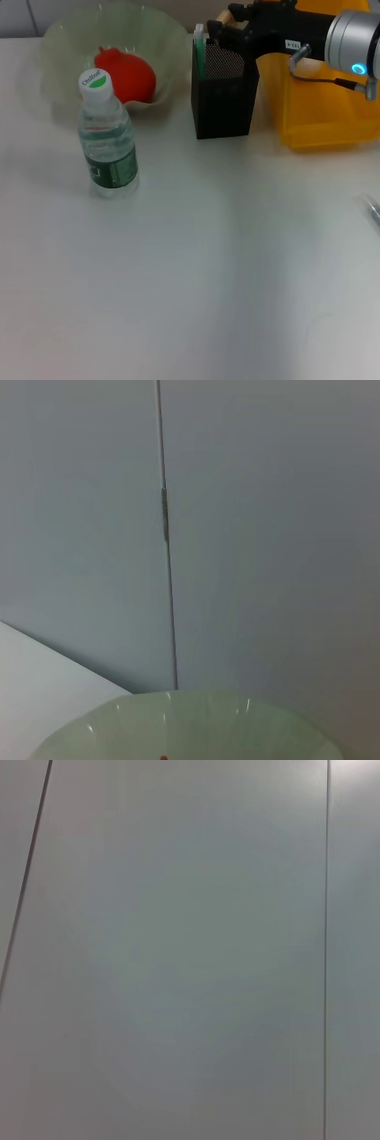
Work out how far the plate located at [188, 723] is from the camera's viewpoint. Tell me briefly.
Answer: About 445 mm.
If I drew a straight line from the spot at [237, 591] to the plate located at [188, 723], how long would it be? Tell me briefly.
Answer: 115 mm
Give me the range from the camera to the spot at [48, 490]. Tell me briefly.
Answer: 581 mm, roughly.
